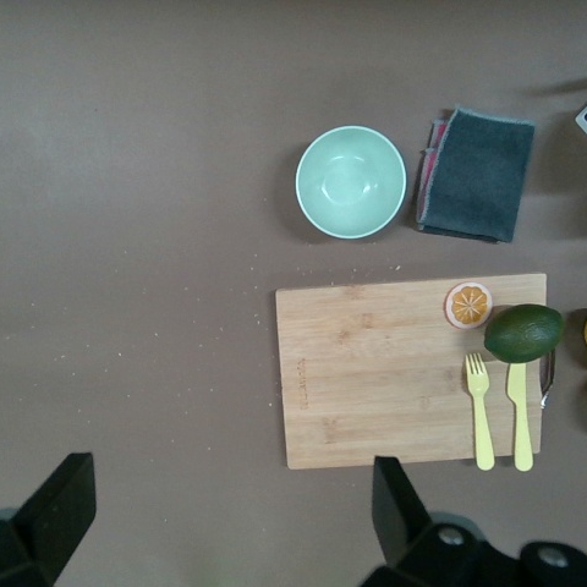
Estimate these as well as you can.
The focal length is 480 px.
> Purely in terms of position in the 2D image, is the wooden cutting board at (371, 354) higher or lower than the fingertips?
higher
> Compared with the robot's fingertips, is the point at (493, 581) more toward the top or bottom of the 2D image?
bottom
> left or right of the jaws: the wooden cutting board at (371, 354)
right
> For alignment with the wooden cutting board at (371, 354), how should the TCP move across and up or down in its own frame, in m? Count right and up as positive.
[0.140, -0.061]
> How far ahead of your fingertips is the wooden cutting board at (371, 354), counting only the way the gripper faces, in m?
0.417
